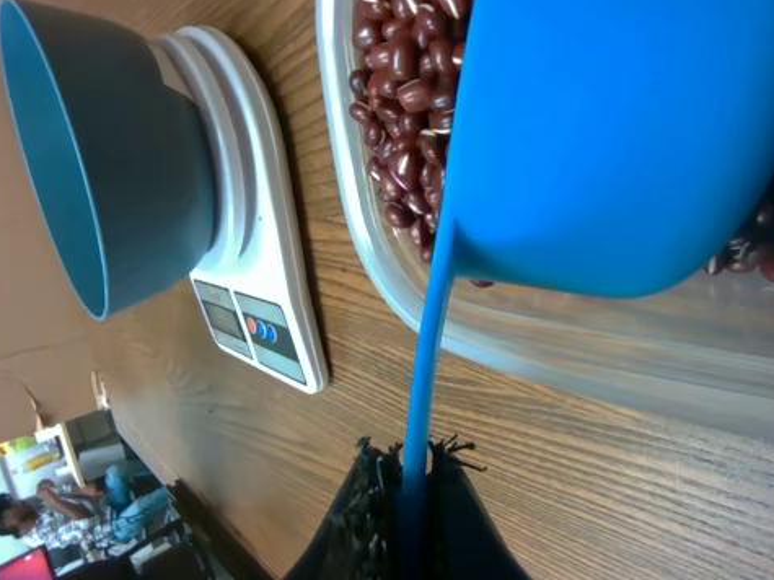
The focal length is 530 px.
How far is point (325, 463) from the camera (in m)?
0.37
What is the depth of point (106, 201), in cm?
22.7
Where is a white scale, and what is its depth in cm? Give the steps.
Position in the image: (248, 276)
Opposite edges: (201, 27), (268, 374)
Size in the image = √((268 - 201)² + (374 - 27)²) = 353 px
True size ≈ 21.4 cm
Depth = focal length × true size / size in the image = 530 × 21.4 / 353 = 32.1 cm
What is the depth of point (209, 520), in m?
0.64
